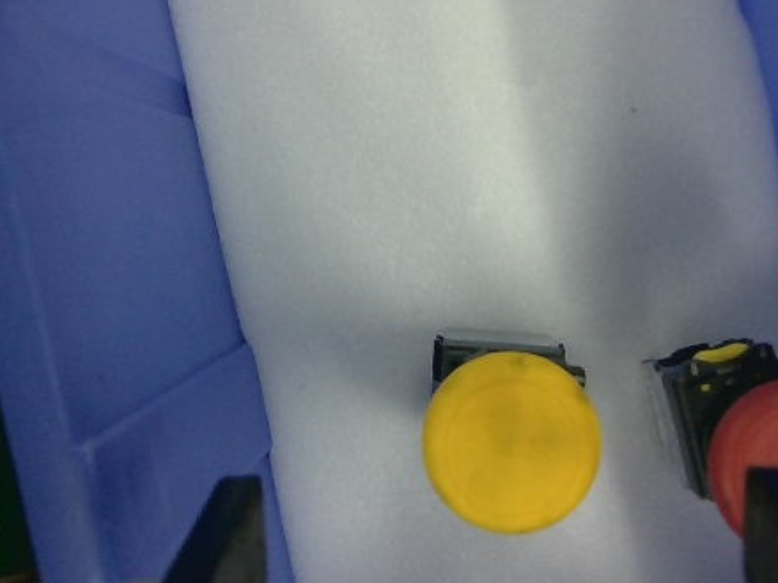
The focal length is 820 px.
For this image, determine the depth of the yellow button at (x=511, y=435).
17.8 cm
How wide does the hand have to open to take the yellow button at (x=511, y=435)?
3.9 cm
